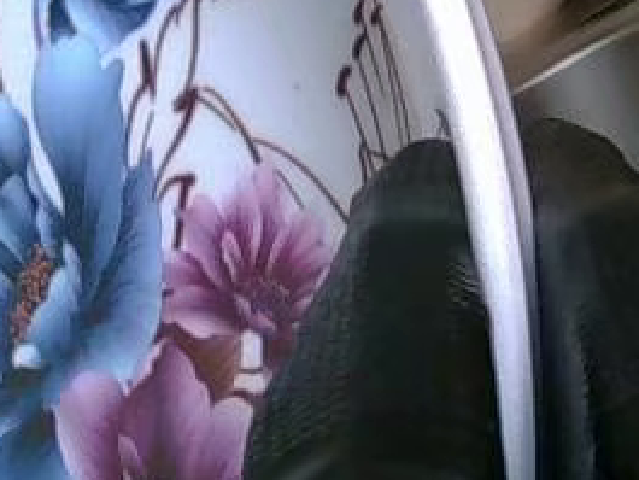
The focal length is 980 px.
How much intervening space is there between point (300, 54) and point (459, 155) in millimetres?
46

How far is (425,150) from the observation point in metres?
0.08

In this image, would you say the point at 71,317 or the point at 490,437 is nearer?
the point at 490,437

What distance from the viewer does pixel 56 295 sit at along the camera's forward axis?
14.4 centimetres

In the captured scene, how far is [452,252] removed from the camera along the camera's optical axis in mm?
69

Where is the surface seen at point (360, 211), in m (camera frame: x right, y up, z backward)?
(0.003, 0.002, -0.078)

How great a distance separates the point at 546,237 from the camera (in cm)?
7.2

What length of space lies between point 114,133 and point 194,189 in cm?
1.6

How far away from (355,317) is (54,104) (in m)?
0.09

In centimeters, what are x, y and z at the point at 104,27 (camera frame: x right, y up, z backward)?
(-2.9, 2.9, -13.4)

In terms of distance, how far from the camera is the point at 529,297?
0.07 m

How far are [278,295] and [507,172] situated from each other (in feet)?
0.17

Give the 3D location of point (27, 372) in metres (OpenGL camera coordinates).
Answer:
(-0.042, -0.018, -0.149)

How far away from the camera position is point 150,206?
0.430 ft

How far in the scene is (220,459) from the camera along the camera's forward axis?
0.410 ft

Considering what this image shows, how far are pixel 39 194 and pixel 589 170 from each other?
0.307 feet

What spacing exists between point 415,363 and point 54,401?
0.309 feet

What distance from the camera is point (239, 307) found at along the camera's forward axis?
122 millimetres

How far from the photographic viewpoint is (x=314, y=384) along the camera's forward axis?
65 millimetres
